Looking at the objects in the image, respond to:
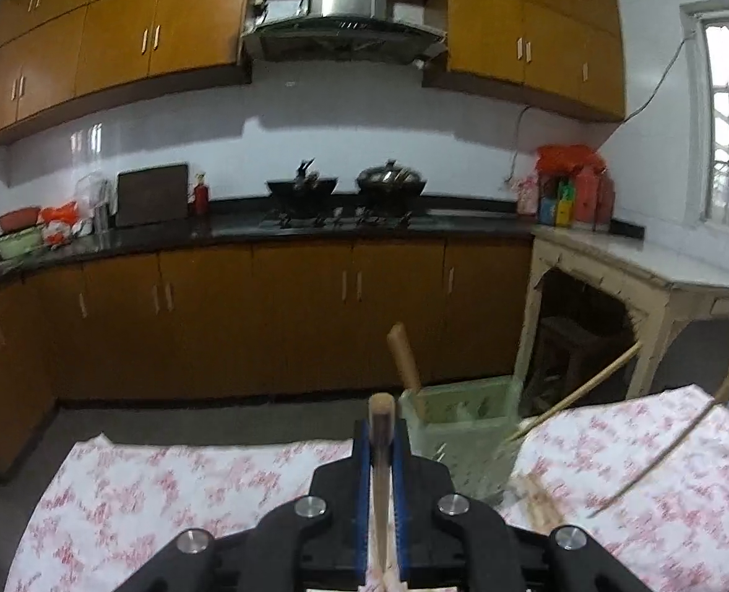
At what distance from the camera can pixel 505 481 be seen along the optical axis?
374 mm

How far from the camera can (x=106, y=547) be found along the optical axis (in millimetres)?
279

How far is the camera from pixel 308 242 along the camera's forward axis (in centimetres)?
141.9

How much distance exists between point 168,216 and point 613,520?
2.050 meters

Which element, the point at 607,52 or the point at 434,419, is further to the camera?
the point at 607,52

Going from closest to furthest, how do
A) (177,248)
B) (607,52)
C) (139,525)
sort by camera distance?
(139,525) < (177,248) < (607,52)

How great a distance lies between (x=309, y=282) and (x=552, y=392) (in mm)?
1200

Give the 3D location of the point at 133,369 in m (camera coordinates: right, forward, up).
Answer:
(-1.024, 1.438, -0.295)

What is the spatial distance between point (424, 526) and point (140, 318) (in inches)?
63.48

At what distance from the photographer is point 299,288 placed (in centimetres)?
146.5

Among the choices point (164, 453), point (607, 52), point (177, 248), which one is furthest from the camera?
point (607, 52)

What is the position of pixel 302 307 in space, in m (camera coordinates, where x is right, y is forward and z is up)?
(-0.245, 1.491, -0.042)

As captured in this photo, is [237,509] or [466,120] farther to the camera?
[466,120]

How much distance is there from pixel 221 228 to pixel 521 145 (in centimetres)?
169.4

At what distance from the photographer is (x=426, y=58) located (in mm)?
1659

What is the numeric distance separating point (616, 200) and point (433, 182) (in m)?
1.108

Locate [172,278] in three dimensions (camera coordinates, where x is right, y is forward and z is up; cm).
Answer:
(-75.1, 135.6, 8.6)

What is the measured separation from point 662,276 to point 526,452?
734 millimetres

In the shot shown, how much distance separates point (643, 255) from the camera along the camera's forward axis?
1084 mm

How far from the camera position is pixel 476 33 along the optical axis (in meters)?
1.412

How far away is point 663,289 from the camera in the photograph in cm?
80.9

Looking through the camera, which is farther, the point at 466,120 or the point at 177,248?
the point at 466,120

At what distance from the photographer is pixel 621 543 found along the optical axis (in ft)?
0.966
